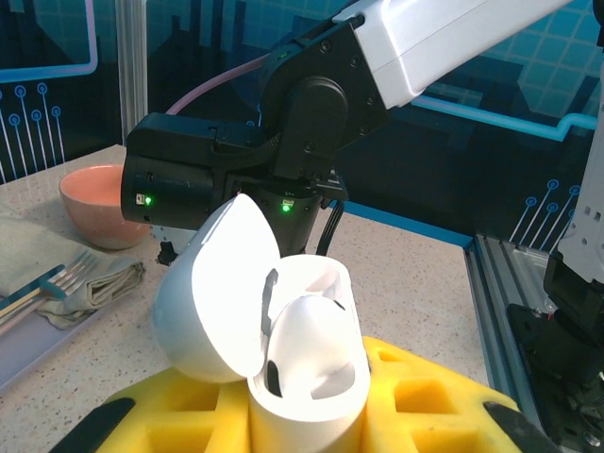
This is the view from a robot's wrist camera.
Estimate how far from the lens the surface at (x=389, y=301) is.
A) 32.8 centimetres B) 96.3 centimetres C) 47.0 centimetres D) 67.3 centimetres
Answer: C
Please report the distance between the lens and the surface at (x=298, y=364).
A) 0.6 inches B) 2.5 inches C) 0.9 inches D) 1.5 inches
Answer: B
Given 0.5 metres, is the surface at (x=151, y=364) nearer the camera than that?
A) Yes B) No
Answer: A
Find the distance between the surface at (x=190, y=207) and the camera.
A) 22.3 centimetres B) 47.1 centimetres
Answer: A
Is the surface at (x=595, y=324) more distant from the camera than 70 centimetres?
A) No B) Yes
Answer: A
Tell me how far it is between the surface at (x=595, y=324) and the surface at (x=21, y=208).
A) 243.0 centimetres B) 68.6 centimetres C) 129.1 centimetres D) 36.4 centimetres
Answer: B
